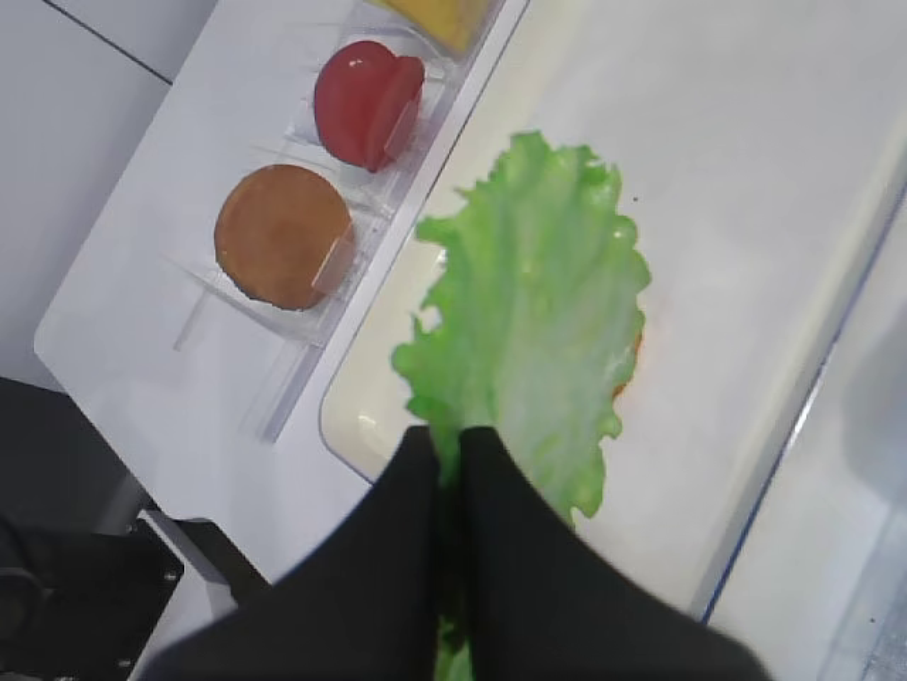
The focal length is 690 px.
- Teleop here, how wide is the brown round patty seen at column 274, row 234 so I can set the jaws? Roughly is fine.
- The true width of the brown round patty seen at column 274, row 234 is 0.09m.
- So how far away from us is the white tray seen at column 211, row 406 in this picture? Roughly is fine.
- The range from the camera to the white tray seen at column 211, row 406 is 0.54m.
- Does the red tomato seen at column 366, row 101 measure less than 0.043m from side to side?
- no
